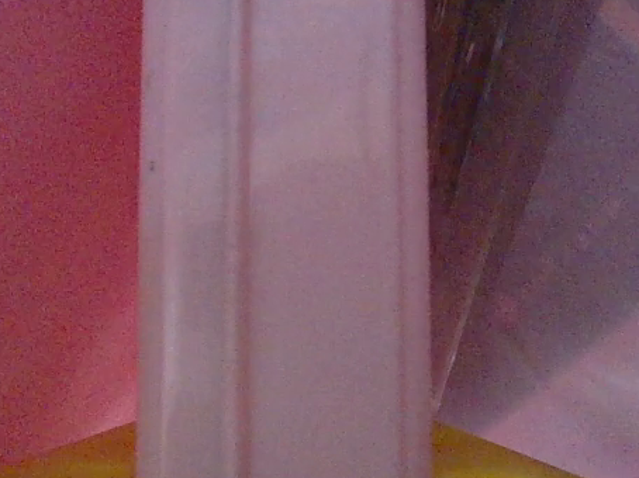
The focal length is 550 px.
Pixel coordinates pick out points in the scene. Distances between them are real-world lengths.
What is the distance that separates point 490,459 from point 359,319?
1.34 inches

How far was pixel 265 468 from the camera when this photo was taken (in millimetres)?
51

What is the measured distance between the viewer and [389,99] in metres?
0.056

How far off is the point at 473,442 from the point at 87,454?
0.172 feet

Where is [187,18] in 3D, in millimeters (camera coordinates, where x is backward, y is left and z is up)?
(-56, 14, 23)

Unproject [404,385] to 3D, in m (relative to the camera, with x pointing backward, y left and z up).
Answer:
(-0.053, -0.008, -0.014)

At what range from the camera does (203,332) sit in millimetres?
52

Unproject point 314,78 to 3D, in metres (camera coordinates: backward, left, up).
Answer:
(-0.056, 0.001, 0.016)

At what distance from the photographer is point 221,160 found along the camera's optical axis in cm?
5.4

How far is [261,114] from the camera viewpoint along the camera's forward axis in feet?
0.181

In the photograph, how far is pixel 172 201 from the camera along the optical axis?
0.054 m

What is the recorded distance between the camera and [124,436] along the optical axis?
77 millimetres

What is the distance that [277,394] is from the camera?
0.052 metres

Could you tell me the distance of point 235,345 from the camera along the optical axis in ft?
0.172
